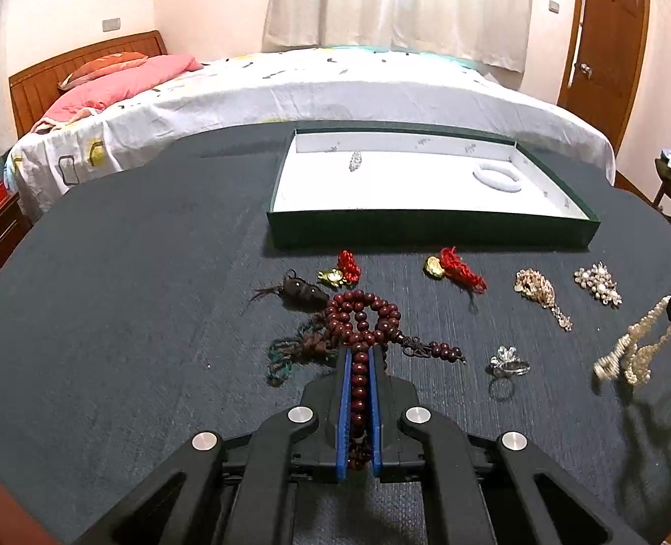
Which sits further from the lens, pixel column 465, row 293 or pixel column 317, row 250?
Pixel column 317, row 250 is further away.

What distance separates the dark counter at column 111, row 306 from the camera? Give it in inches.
The camera is 8.1 in from the dark counter at column 111, row 306.

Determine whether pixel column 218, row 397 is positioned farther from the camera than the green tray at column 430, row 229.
No

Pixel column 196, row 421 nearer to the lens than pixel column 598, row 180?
Yes

